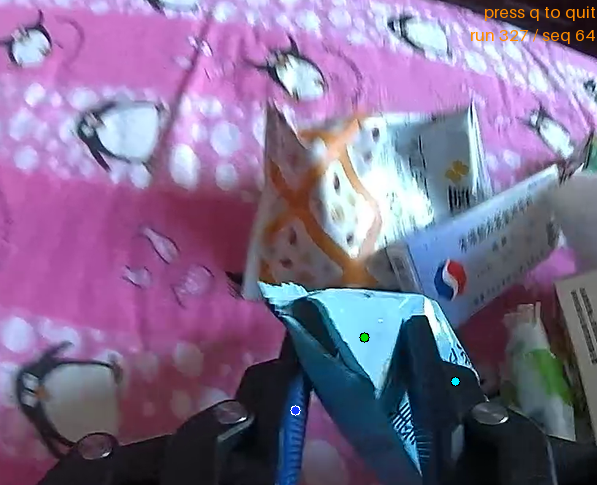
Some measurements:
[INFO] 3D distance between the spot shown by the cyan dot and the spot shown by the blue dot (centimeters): 3
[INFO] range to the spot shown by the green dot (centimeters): 10
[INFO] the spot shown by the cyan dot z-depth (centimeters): 9
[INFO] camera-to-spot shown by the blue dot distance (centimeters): 9
